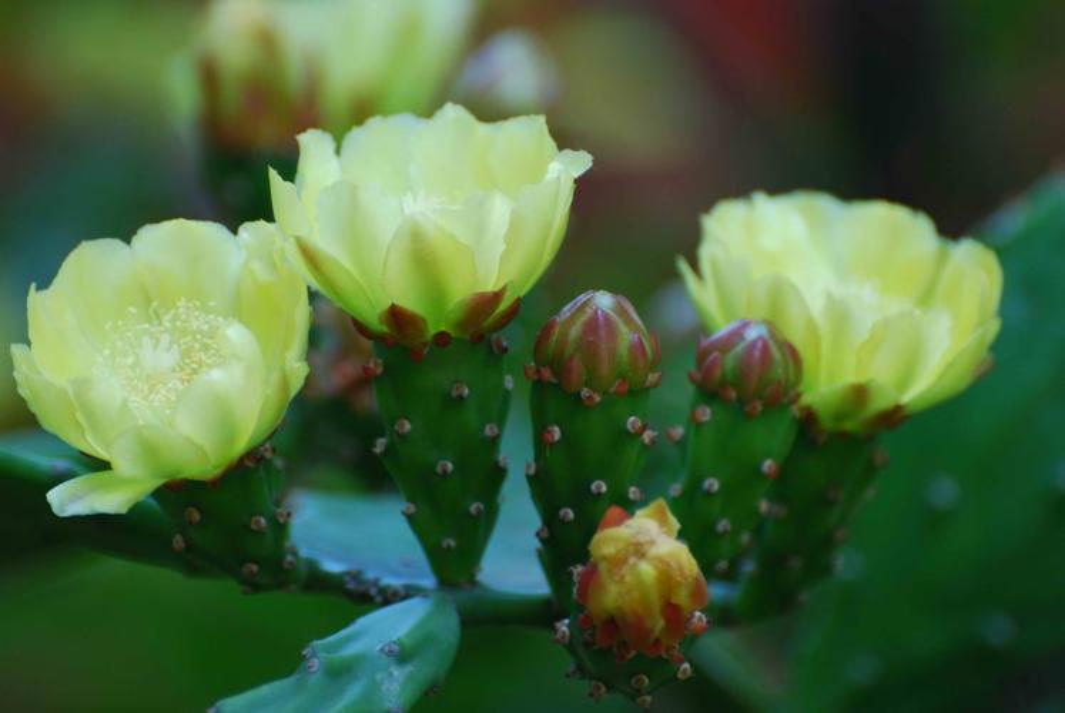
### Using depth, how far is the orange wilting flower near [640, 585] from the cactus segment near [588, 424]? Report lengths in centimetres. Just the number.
4.0

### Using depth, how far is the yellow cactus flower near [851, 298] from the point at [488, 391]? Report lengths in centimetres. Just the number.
8.0

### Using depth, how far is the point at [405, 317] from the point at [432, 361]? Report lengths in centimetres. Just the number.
1.5

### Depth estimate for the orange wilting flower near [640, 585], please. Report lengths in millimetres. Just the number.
382

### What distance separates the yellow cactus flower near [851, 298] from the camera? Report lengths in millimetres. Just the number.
443

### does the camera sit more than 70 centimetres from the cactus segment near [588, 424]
no

